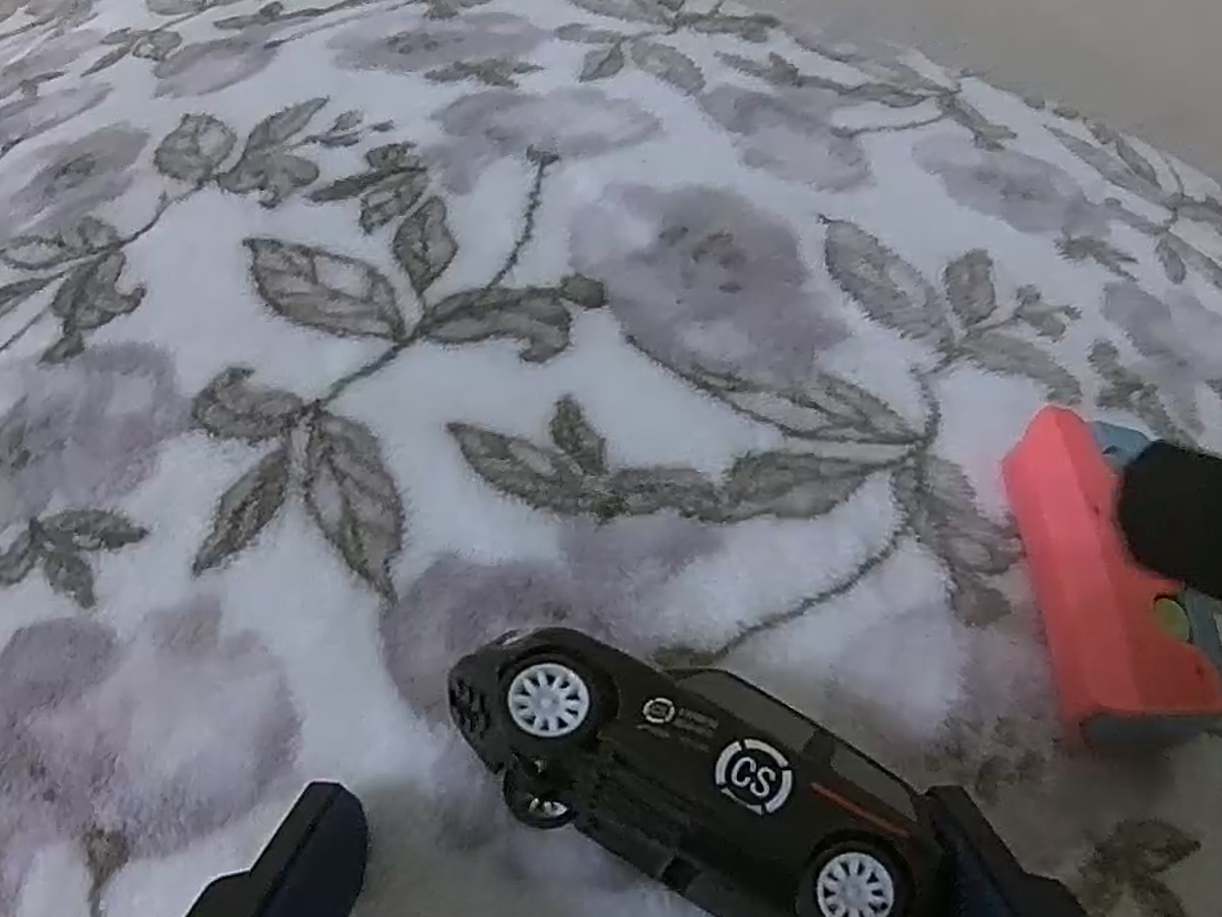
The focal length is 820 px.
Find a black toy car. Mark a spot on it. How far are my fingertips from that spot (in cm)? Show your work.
Where the fingertips would meet: at (628, 792), depth ~ 13.1 cm
Black toy car: at (701, 804), depth ~ 9.6 cm
Forward = object depth - fingertip depth = 9.6 - 13.1 = -3.5 cm
Right of the fingertips ~ 0.9 cm
Down from the fingertips ~ -0.8 cm
Total distance = sqrt(forward**2 + right**2 + down**2) = sqrt((-3.5)**2 + 0.9**2 + (-0.8)**2) = 3.7 cm
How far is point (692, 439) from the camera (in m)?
0.16
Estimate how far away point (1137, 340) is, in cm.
20.4
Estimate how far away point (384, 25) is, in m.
0.25
